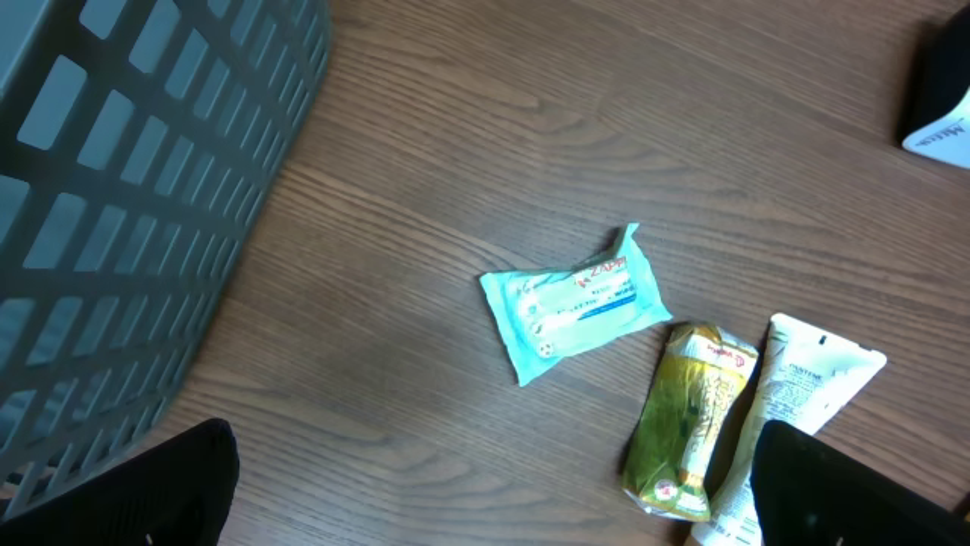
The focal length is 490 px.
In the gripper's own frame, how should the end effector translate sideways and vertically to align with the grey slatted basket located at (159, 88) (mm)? The gripper should go 119mm to the left and 55mm up.
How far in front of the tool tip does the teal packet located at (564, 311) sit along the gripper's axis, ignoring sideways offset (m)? Approx. 0.231m.
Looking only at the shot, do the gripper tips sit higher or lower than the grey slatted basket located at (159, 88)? In the shot, the gripper tips appear lower than the grey slatted basket located at (159, 88).
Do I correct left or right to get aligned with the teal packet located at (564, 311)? Right, judging by the image.
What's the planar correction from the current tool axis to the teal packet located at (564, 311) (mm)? The sideways and vertical offset from the gripper's axis to the teal packet located at (564, 311) is 54mm to the right and 104mm down.
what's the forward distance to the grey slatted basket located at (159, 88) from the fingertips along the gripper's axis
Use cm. About 11.8cm, forward only.
